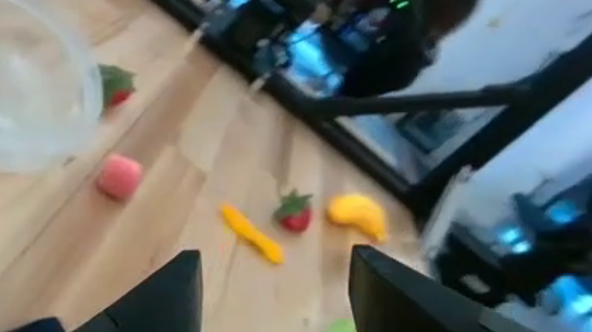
Input: How far away does point <196, 232> sit from the point where this was shot? [inches] No need to be exact. Leave out the unit.
Output: 14
Input: distance point <512, 58> and point <196, 232>
[inches] No need to be exact. Leave out the unit.
Output: 188
Input: How far does point <170, 205> lie from the point of view of this shot? [inches] No need to be exact. Leave out the unit.
Output: 14
Input: depth of point <333, 249>
[inches] No need to be exact. Leave out the unit.
Output: 20
